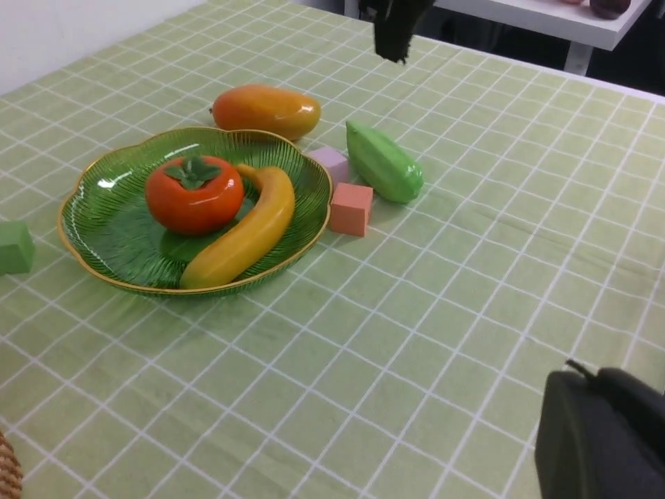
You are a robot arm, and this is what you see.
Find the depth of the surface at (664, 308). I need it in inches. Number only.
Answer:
21.6
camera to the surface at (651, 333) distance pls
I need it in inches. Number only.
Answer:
20.8
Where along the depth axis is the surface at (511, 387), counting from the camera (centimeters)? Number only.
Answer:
49.1
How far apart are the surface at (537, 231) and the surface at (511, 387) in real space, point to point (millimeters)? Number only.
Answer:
200
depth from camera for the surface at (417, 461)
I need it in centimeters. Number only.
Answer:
44.3
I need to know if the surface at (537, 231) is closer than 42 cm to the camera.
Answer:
Nope
